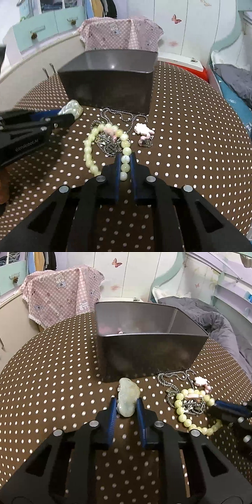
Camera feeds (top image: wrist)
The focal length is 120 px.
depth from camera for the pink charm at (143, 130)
The z-distance from the camera to the pink charm at (143, 130) is 6 inches.
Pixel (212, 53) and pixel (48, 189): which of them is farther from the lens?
Between pixel (48, 189) and pixel (212, 53), the one that lies farther from the camera is pixel (212, 53).
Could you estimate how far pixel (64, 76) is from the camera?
The distance from the camera to pixel (64, 76) is 6 inches.
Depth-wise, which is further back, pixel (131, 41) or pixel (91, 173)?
Of pixel (131, 41) and pixel (91, 173), the more remote from the camera is pixel (131, 41).
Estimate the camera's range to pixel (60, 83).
Looking through the camera, pixel (60, 83) is about 10 inches away.
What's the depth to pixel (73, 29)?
The distance between the lens and pixel (73, 29) is 29 inches.
